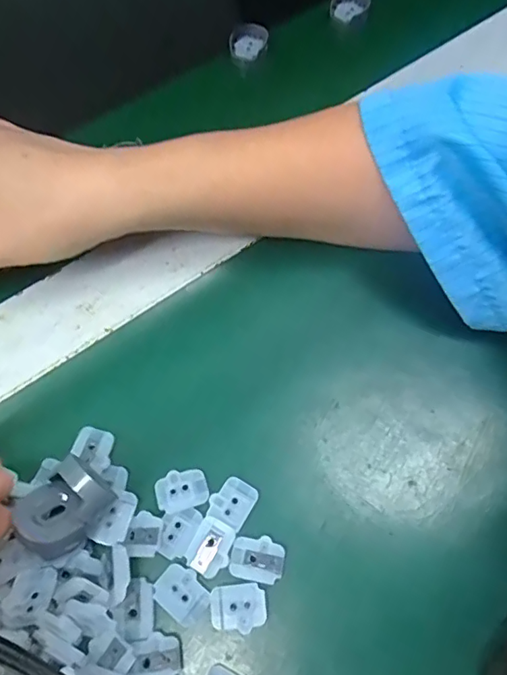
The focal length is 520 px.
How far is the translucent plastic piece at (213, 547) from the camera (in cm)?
21.1
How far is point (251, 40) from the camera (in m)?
0.354
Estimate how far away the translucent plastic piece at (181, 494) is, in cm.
22.3
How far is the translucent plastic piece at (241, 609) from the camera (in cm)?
20.2
